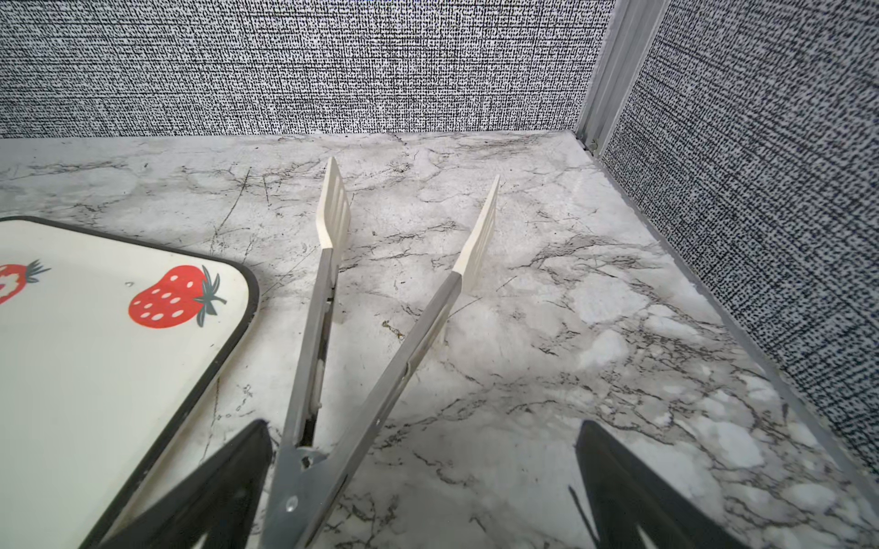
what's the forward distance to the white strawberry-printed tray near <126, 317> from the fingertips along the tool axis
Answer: Around 10.9 cm to go.
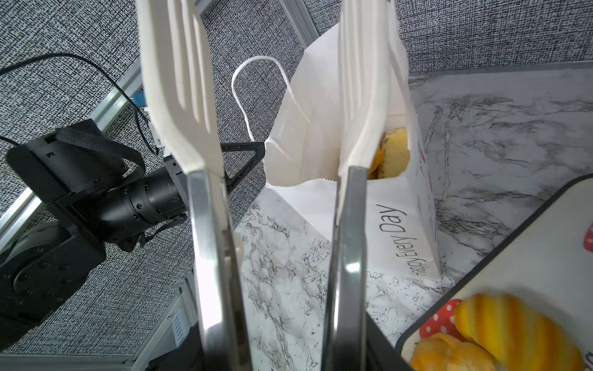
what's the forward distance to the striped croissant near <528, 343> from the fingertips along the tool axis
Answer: Around 4.7 cm to go.
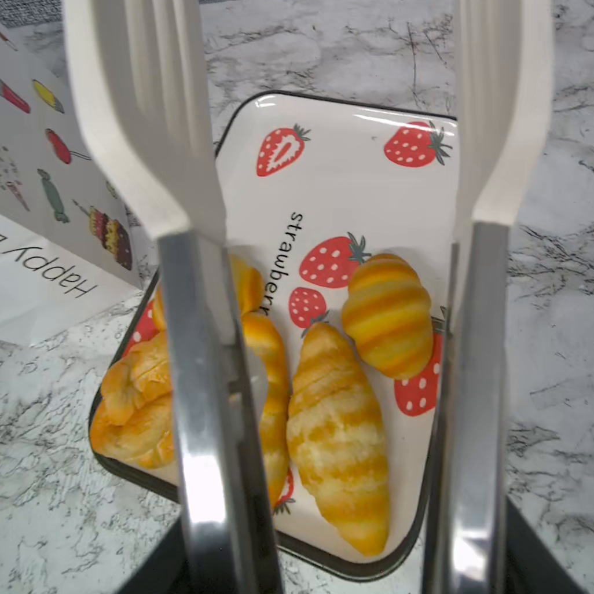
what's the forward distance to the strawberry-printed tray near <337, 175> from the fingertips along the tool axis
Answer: Around 31.1 cm to go.
